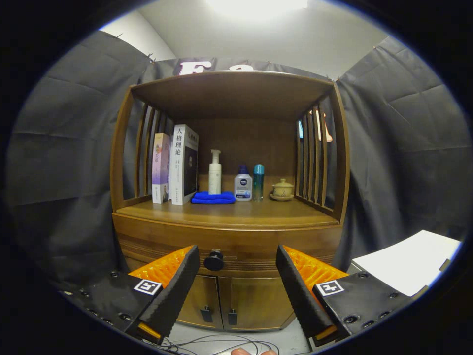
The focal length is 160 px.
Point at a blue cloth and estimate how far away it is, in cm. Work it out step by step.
Location: (202, 197)
Edges: (192, 197), (234, 197)
Span in the image = 234 - 192 = 42 px
Physical span ~ 12.9 cm
Depth = focal length * physical span / span in the image = 160 * 12.9 / 42 = 49.1 cm
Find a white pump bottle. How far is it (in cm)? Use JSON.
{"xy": [215, 166], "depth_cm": 54.9}
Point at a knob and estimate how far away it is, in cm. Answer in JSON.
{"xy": [213, 262], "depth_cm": 25.5}
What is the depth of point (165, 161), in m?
0.46
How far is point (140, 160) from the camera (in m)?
0.45
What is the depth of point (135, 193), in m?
0.41
